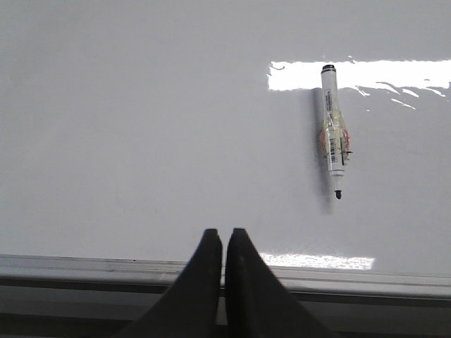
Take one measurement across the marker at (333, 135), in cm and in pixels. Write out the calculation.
Real span ≈ 11.6 cm
Endpoints: (321, 71), (342, 179)
Span in the image = √((342 - 321)² + (179 - 71)²) = 110 px
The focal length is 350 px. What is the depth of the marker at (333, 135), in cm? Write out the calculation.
Depth = focal length · real span / span in the image = 350 · 11.6 / 110 = 36.9 cm
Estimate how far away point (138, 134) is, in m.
0.36
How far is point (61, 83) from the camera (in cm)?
38.0
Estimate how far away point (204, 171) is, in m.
0.35
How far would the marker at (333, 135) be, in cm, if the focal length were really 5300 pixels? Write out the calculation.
Depth = focal length · real span / span in the image = 5300 · 11.6 / 110 = 558.9 cm
